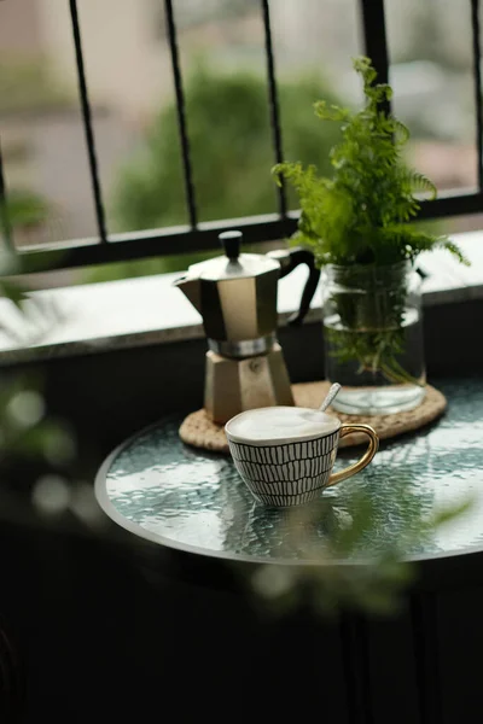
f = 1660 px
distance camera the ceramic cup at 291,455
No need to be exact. About 154 cm
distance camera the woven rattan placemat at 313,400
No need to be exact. About 183 cm
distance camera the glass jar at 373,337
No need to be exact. About 175 cm
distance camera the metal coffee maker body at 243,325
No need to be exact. About 175 cm
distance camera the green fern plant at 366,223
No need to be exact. About 171 cm
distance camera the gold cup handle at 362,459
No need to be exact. About 158 cm
